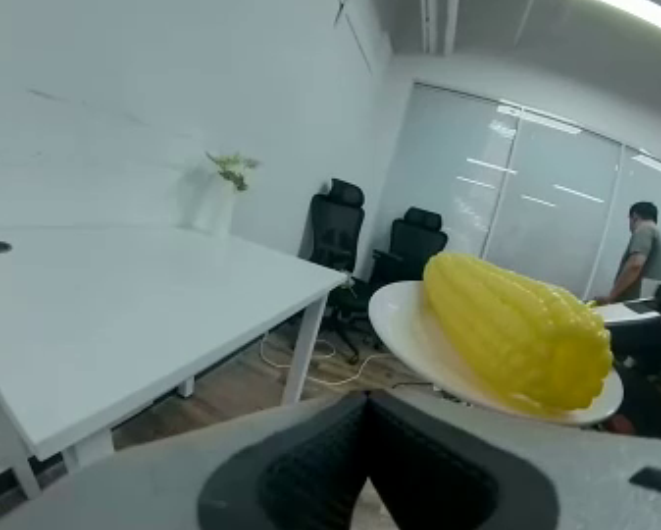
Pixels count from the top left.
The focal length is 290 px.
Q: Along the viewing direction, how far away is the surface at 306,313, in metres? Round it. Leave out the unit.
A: 1.02
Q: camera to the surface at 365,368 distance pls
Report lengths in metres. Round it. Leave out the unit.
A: 2.05
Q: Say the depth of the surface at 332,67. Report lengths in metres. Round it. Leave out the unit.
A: 1.69
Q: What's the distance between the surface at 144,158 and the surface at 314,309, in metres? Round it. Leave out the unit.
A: 0.74
